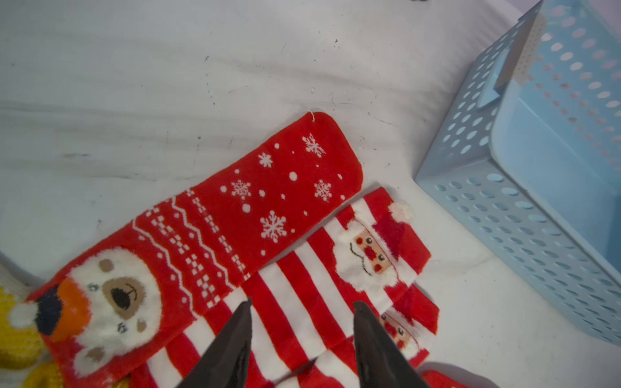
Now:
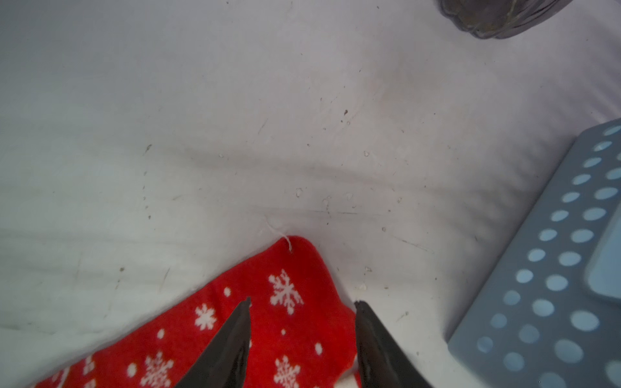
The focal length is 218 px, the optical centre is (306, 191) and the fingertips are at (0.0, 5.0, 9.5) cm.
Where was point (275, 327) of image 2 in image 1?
[311, 164]
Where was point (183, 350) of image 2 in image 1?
[255, 177]
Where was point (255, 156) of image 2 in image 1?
[281, 66]
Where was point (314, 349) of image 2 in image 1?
[337, 176]
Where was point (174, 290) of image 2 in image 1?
[238, 151]
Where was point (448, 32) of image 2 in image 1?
out of view
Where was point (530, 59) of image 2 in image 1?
[442, 15]
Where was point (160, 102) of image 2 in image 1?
[210, 28]
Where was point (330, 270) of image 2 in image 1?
[342, 131]
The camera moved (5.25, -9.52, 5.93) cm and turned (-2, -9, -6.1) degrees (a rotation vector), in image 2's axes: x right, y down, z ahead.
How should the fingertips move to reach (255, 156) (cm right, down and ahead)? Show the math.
In image 1: (281, 66)
Lens distortion: small, but non-square pixels can throw off triangulation
Depth ≈ 13.9 cm
Right of the camera = (x - centre x) × depth / focal length = (255 - 306) × 13.9 / 218 = -3.3 cm
Down from the camera = (y - centre y) × depth / focal length = (156 - 191) × 13.9 / 218 = -2.2 cm
Offset = (right, down, depth) - fingertips = (-3.3, -2.2, 13.9) - (0.0, 5.0, 9.5) = (-3.3, -7.2, 4.4) cm
If I closed now, would that point be between the fingertips? no
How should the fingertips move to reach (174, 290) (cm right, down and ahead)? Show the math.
In image 1: (238, 151)
Lens distortion: small
With the camera's turn undone = (238, 151) rotated by (2, 9, 6.1) degrees = (279, 140)
Shift in y = 140 - 290 = -150 px
Pixels from centre = 140 - 191 = -51 px
Depth = (focal length × move down - pixels from centre × move ahead) / shift = (218 × (-9.52) - (-51) × 5.93) / (-150) = (-2075.36 - (-302.43)) / (-150) = -1772.93 / (-150) = 11.8 cm
Right of the camera ≈ -7.1 cm
Down from the camera ≈ 5.1 cm
Offset = (right, down, depth) - fingertips = (-7.1, 5.1, 11.8) - (0.0, 5.0, 9.5) = (-7.1, 0.1, 2.3) cm
If I closed now, would that point be between the fingertips? no
